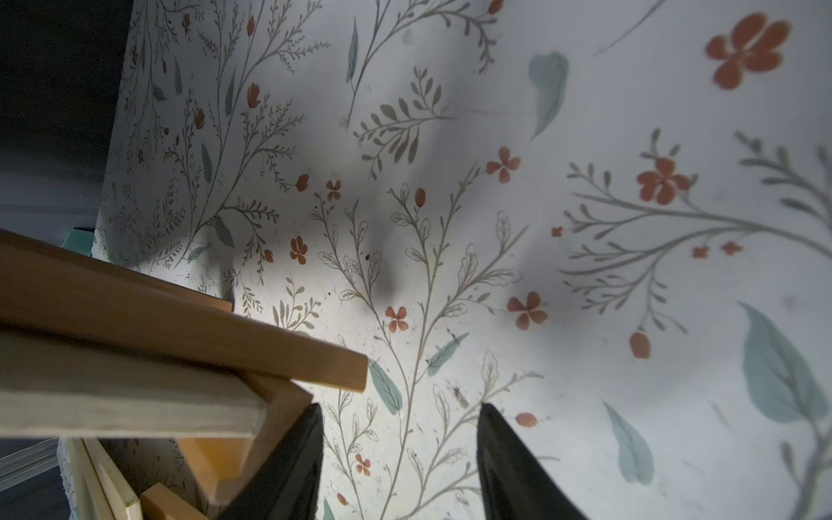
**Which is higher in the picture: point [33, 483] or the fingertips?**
The fingertips.

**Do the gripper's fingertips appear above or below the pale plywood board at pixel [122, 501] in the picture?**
Above.

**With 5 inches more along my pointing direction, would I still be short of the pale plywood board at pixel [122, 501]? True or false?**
False

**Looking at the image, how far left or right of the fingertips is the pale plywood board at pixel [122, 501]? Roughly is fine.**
0.22 metres to the left.

